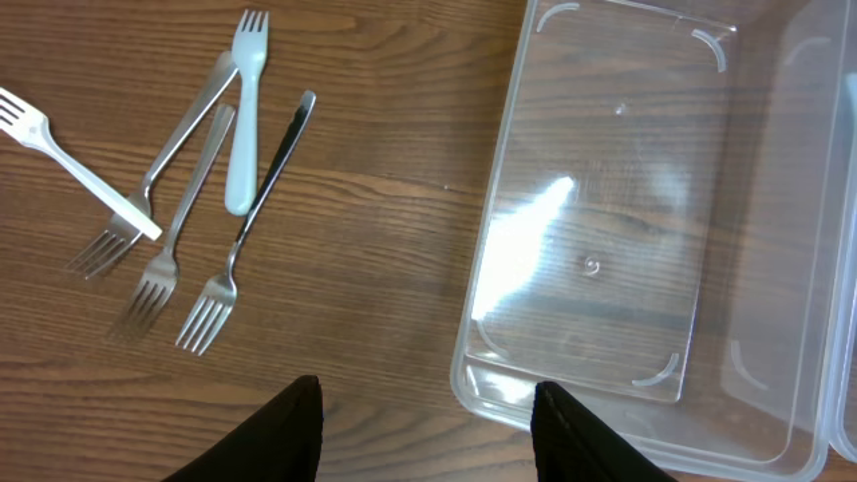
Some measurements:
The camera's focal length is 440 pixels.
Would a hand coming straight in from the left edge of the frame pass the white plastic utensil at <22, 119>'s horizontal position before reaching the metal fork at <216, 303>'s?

yes

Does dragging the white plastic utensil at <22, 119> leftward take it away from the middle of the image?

yes

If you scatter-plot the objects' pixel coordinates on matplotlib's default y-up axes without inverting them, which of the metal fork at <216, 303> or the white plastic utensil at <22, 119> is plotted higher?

the metal fork

